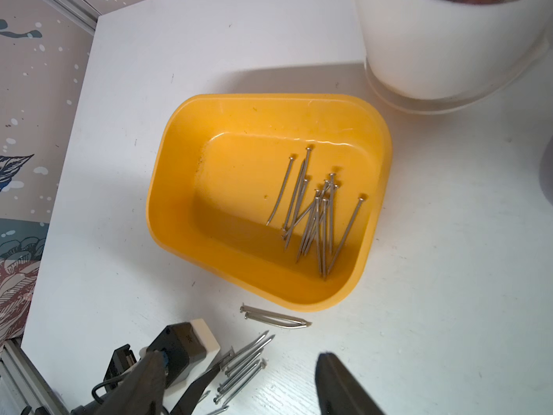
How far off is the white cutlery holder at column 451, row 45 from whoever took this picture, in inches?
It's about 6.8 in away.
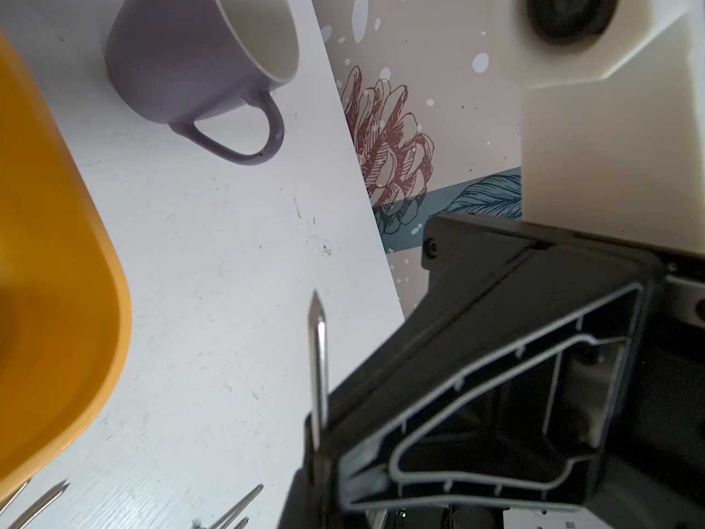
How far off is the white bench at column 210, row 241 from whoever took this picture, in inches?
It's about 11.1 in away.
